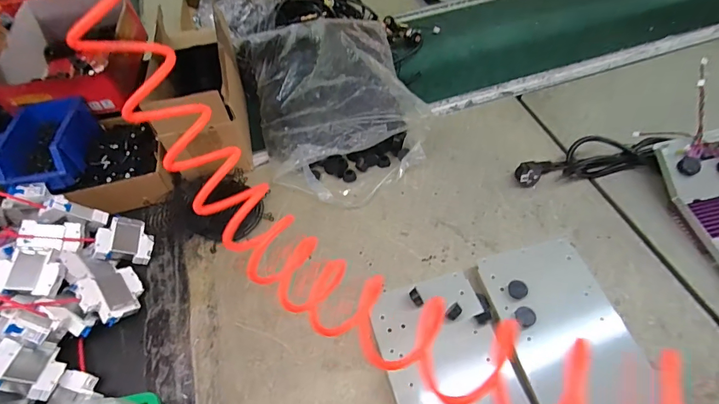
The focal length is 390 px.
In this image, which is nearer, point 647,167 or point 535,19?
point 647,167

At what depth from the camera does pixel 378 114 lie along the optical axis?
65.0 cm

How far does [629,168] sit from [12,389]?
972 millimetres

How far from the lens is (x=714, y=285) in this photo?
1.909ft

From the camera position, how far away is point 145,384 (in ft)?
1.70

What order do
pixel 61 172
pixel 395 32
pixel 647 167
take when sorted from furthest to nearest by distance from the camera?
pixel 395 32 → pixel 647 167 → pixel 61 172

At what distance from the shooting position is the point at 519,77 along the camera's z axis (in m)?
0.87

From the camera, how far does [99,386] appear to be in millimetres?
514

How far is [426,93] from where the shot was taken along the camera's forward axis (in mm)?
850

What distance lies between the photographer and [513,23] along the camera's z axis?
989 millimetres

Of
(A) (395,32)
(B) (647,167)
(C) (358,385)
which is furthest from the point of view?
(A) (395,32)

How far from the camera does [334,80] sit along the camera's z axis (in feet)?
2.34

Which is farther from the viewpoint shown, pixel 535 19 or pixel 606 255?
pixel 535 19

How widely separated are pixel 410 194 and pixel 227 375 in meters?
0.40

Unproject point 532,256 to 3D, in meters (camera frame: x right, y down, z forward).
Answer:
(0.253, 0.080, 0.582)

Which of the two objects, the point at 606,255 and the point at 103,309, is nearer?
the point at 103,309

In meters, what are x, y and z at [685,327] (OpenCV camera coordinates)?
(0.441, 0.170, 0.543)

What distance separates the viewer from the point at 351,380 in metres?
0.52

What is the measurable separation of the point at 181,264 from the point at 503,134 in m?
0.63

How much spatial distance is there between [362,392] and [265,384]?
0.13 metres

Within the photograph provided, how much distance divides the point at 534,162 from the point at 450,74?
29.5 centimetres

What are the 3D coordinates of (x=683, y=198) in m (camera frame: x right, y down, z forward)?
(0.511, -0.005, 0.634)

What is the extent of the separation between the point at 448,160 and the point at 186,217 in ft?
1.55
